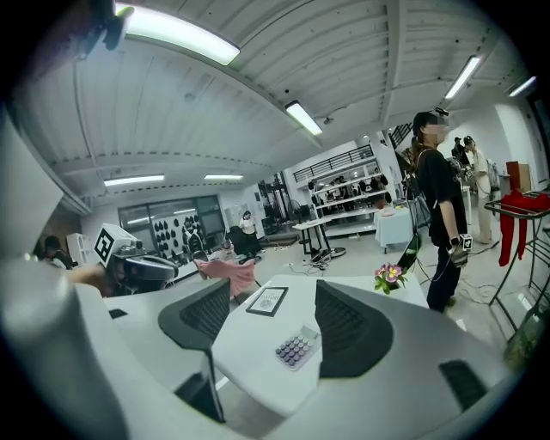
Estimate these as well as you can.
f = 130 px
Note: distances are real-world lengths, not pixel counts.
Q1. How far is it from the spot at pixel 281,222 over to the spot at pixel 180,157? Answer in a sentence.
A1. Measured point to point, the spot at pixel 281,222 and the spot at pixel 180,157 are 4.21 m apart.

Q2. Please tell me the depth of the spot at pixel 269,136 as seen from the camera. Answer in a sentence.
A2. From the look of it, the spot at pixel 269,136 is 2.66 m from the camera.

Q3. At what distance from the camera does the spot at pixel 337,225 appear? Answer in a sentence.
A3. In camera coordinates, the spot at pixel 337,225 has a depth of 4.03 m.

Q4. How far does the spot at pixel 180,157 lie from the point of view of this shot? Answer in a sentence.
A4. Relative to the camera, the spot at pixel 180,157 sits at a depth of 2.18 m.

